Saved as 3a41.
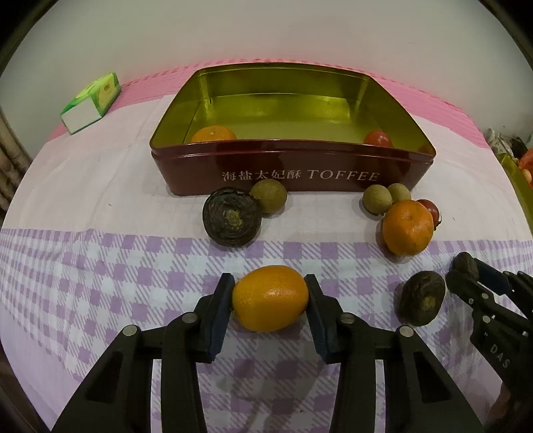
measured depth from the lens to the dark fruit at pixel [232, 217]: 12.5 cm.
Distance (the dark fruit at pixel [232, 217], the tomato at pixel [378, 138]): 15.3 cm.
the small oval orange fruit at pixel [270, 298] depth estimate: 9.3 cm.
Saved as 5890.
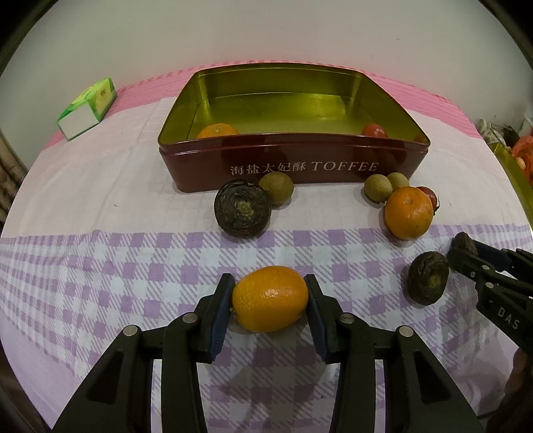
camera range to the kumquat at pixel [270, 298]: 9.4 cm.
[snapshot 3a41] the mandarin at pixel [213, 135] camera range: 14.8 cm.
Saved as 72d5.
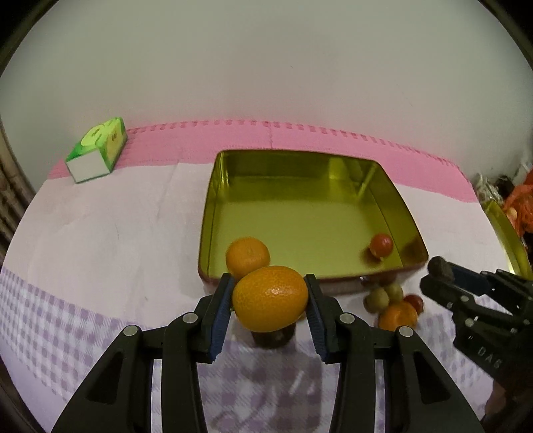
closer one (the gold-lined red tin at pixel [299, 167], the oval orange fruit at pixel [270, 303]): The oval orange fruit.
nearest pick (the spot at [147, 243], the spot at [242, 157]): The spot at [147, 243].
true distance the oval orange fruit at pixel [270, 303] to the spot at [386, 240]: 17.8 cm.
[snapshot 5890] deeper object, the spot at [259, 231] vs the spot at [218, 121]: The spot at [218, 121].
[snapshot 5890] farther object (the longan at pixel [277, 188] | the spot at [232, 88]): The spot at [232, 88].
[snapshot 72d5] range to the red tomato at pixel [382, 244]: 20.6 cm.
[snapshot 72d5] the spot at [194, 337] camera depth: 7.0 cm.
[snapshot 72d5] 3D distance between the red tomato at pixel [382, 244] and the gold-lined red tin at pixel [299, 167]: 15.4 cm.
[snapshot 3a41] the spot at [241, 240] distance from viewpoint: 12.8 cm.
